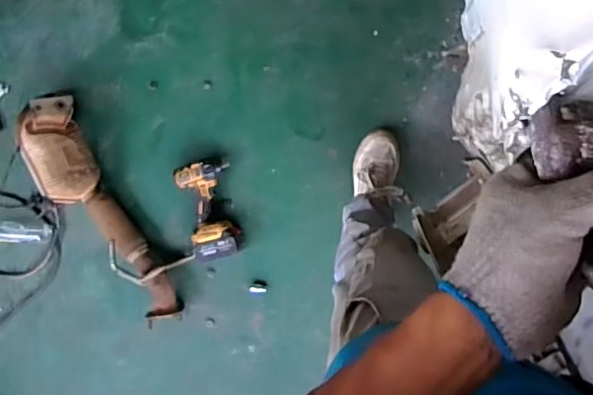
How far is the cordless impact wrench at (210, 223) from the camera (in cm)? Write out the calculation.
Edges: (197, 161), (221, 258)
Real size across the view ≈ 25.9 cm
Size in pixels = √((221 − 197)² + (258 − 161)²) = 100 px
Focal length ≈ 540 px
Depth = focal length × real size / size in pixels = 540 × 25.9 / 100 = 139.9 cm
